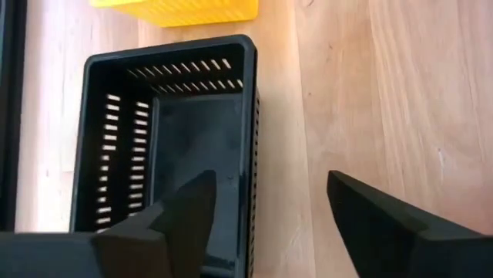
the black basket at (168, 126) distance along gripper axis ... 96 millimetres.
the yellow basket at (168, 12) separation from fingertips ... 149 millimetres.
the black basket at (168, 126) left/right of gripper ... Left.
